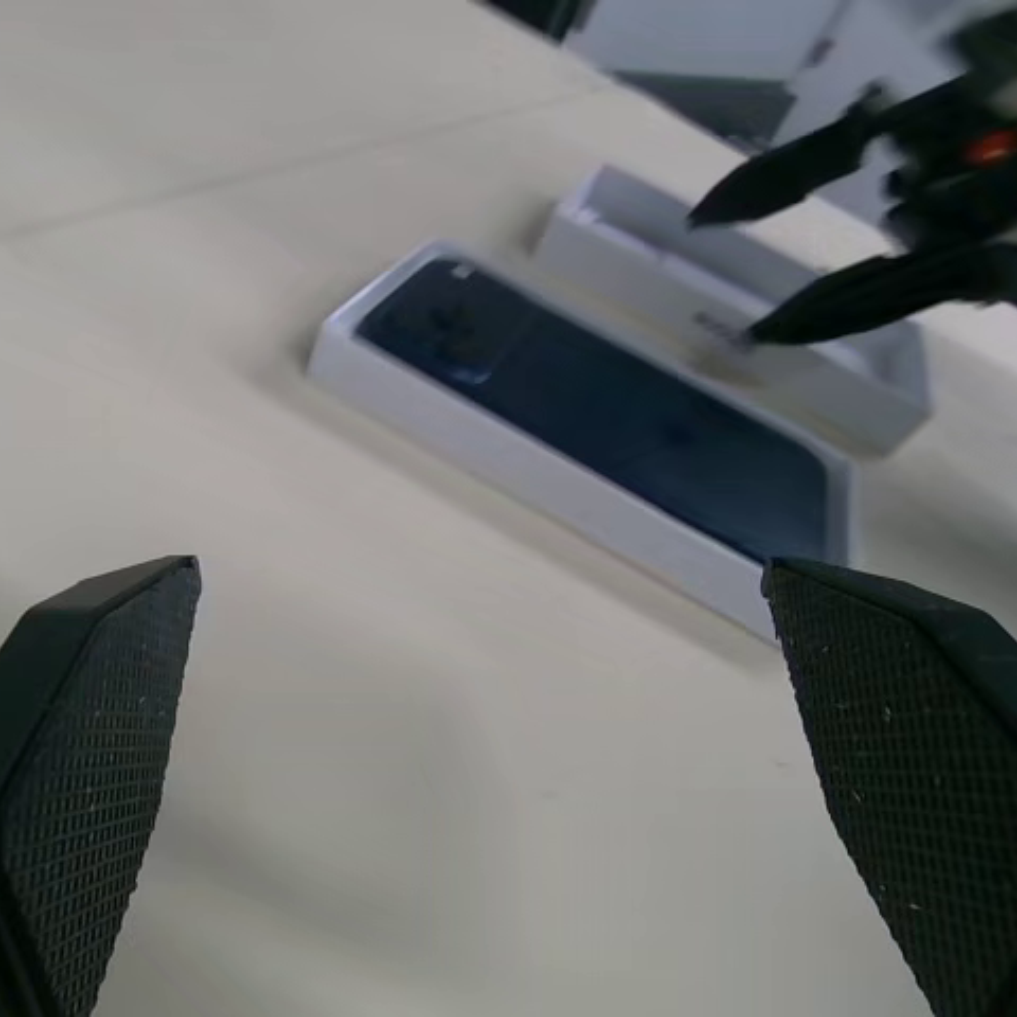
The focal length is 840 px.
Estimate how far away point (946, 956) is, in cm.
6.8
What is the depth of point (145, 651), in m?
0.085
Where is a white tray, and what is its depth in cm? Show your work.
Location: (615, 242)
Endpoints: (559, 206), (931, 413)
Apparent size = sqrt((931 - 559)^2 + (413 - 206)^2) = 426 px
Real size: about 18.6 cm
Distance = focal length * real size / apparent size = 840 * 18.6 / 426 = 36.7 cm
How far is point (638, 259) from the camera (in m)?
0.366
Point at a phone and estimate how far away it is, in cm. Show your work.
Location: (429, 327)
Endpoints: (395, 291), (829, 530)
Apparent size = sqrt((829 - 395)^2 + (530 - 291)^2) = 495 px
Real size: about 15.9 cm
Distance = focal length * real size / apparent size = 840 * 15.9 / 495 = 27.0 cm
